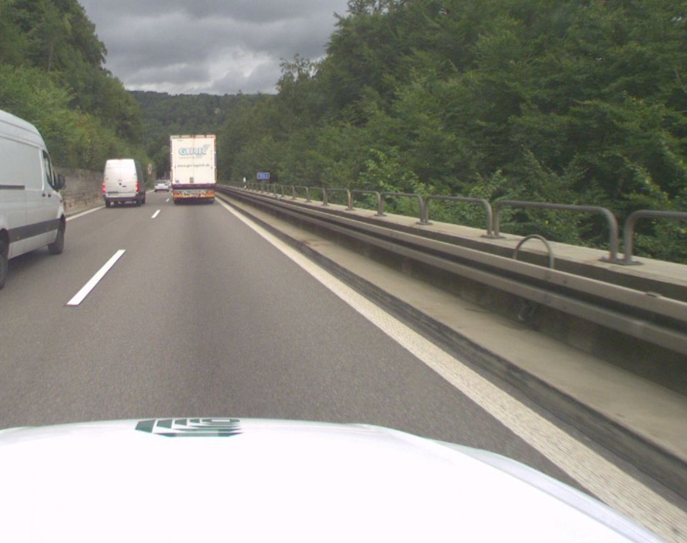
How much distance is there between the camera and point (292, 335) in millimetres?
6407

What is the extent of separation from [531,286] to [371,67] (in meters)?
41.4

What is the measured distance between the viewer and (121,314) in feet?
22.8

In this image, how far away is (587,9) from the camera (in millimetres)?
22786

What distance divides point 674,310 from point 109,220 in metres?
20.9

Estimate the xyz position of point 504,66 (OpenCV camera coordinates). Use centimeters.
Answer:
(563, -747, 2483)

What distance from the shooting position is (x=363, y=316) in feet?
23.7

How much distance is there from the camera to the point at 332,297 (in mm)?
8389

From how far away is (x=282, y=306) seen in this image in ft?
25.3

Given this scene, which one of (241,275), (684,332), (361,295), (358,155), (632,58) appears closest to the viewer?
(684,332)

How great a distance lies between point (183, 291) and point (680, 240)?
824 centimetres

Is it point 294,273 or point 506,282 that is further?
point 294,273

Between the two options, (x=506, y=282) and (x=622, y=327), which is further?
(x=506, y=282)

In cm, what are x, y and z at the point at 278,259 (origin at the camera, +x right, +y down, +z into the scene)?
(-126, -20, 1187)

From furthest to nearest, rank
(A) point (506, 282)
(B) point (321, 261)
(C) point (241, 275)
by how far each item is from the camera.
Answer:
1. (B) point (321, 261)
2. (C) point (241, 275)
3. (A) point (506, 282)

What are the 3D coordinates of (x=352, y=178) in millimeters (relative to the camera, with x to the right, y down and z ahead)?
(222, -5050, 35835)

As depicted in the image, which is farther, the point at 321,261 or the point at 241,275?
the point at 321,261

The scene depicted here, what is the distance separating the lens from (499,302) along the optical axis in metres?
7.02

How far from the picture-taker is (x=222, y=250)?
42.7 feet

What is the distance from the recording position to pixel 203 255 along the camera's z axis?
477 inches

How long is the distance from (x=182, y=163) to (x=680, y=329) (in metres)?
31.5

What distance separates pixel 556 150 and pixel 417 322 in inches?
728

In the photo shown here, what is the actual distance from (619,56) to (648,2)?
6.43 feet
